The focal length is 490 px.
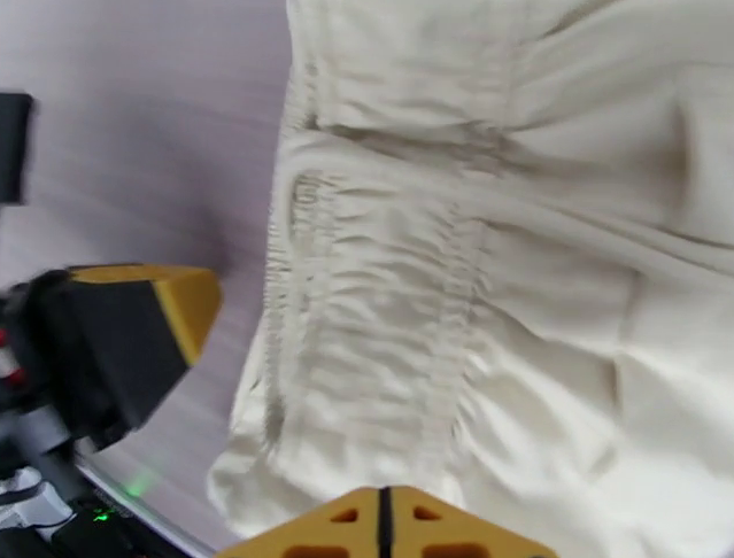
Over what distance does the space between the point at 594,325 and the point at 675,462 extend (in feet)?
0.184

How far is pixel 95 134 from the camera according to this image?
0.221 m

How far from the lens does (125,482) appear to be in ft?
0.995

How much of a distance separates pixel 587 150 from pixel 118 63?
0.725 ft

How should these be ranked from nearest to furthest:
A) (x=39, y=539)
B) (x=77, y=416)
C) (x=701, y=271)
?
(x=701, y=271) → (x=77, y=416) → (x=39, y=539)

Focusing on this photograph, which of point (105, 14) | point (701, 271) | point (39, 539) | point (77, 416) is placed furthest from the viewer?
point (39, 539)

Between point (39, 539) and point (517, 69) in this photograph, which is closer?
point (517, 69)

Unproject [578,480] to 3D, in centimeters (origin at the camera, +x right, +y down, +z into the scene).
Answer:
(7.0, 6.8, 14.0)

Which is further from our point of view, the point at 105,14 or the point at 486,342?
the point at 105,14

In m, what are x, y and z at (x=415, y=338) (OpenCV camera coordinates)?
(0.016, 0.020, 0.165)

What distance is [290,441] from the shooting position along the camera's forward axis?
0.621 ft

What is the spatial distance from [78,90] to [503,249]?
0.241 m

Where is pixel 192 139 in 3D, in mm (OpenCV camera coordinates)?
(-78, -61, 198)

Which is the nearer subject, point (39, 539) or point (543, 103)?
point (543, 103)

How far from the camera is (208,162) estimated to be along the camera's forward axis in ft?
0.648

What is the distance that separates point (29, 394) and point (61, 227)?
0.164m

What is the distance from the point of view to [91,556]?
0.283m

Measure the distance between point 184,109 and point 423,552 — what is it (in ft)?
0.645

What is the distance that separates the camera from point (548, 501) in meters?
0.145

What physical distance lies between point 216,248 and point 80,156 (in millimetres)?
113

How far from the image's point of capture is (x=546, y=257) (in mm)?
144

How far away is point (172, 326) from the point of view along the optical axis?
0.164 m

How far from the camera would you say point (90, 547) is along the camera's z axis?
286 mm
